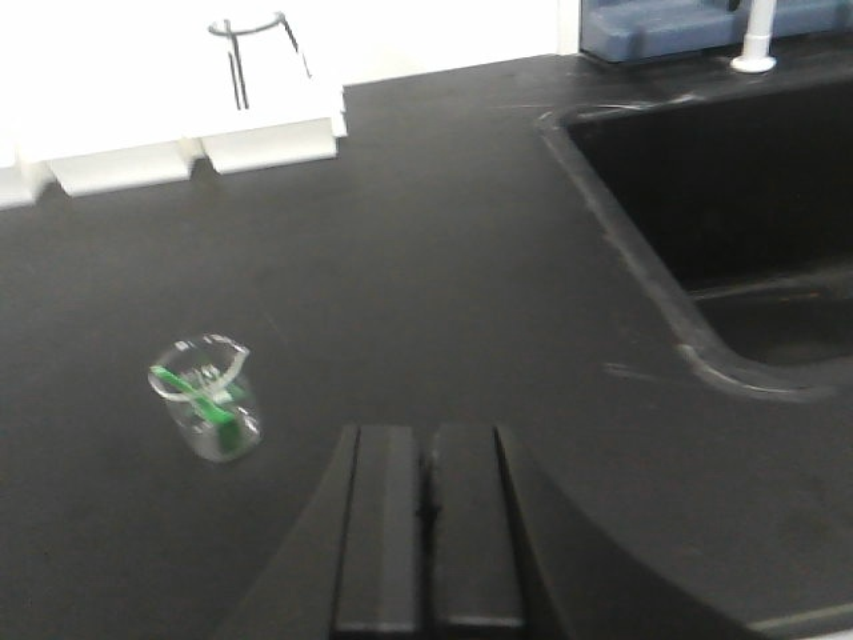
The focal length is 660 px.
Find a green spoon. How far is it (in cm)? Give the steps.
Location: (201, 398)
Endpoints: (175, 373), (239, 443)
Size in the image = sqrt((239 - 175)^2 + (443 - 373)^2) = 95 px
True size ≈ 5.6 cm
Distance from the camera = focal length * true size / size in the image = 660 * 5.6 / 95 = 38.9 cm
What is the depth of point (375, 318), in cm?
48.2
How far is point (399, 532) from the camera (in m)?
0.09
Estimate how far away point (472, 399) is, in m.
0.41
